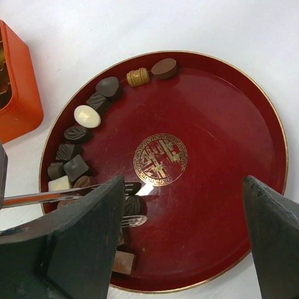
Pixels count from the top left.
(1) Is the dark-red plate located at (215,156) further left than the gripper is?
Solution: no
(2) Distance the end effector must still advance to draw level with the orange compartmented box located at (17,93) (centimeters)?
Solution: approx. 19.9 centimeters
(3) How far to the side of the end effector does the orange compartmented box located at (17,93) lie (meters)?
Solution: left by 0.221 meters
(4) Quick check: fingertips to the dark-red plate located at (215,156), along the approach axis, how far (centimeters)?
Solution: approx. 12.1 centimeters
